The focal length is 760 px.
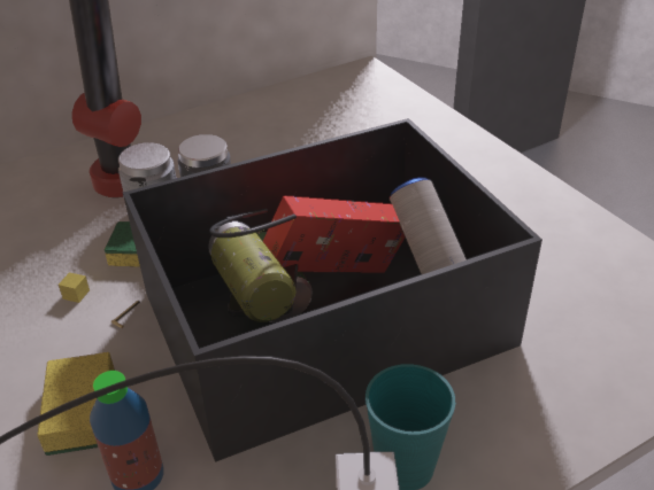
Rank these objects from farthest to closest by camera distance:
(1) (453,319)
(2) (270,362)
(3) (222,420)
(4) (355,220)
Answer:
(4) (355,220)
(1) (453,319)
(3) (222,420)
(2) (270,362)

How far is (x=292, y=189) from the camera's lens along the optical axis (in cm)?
103.6

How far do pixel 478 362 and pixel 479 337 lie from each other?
1.72 inches

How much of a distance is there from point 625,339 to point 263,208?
49.5 cm

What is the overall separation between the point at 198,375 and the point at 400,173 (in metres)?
0.489

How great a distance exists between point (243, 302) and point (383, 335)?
6.11 inches

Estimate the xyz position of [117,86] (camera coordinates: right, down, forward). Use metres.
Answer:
(-0.312, -0.237, 1.139)

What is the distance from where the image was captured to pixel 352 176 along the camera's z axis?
106.7 centimetres

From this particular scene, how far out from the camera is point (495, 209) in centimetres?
90.4

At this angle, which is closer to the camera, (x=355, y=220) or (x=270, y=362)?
(x=270, y=362)

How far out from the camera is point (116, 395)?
0.716m

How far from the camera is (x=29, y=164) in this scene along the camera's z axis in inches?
51.29

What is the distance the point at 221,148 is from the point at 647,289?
24.21 inches

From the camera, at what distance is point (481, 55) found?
8.589 ft

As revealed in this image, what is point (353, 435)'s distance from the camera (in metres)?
0.851

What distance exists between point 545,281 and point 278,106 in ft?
2.096

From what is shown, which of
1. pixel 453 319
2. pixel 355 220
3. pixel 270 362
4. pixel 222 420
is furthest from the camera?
pixel 355 220

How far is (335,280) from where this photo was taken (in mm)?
1050

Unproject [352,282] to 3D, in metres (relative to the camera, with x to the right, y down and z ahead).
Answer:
(0.035, 0.052, 1.045)

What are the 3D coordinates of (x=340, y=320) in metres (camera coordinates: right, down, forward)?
(0.014, 0.078, 0.780)

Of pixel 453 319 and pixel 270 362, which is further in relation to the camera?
pixel 453 319

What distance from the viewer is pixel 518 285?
2.872ft
